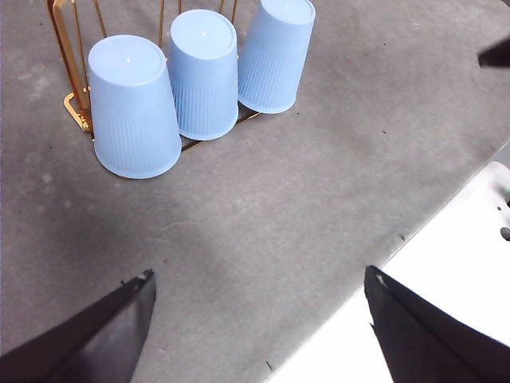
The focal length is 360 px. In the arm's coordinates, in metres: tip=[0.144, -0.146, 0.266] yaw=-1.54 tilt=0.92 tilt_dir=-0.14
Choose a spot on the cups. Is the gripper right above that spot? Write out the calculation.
Cups: pixel (133, 107)
Where the gripper would land: (207, 362)
Error right in the image ≈ -0.079 m
Error up in the image ≈ 0.164 m
Image right, in the arm's axes = (cos(yaw), sin(yaw)) = (cos(-1.54), sin(-1.54)) = (0.031, -1.000)
Image up, in the arm's axes = (-sin(yaw), cos(yaw)) = (1.000, 0.031)
Move = error right × image right + error up × image up = -0.079 × (0.031, -1.000) + 0.164 × (1.000, 0.031) = (0.162, 0.084) m
Goal = tip + move = (0.144, -0.146) + (0.162, 0.084) = (0.306, -0.062) m
Distance to move = √(0.162² + 0.084²) = 0.182 m
Lined up (within 0.02 m)? 0.182 ≥ 0.02, so no
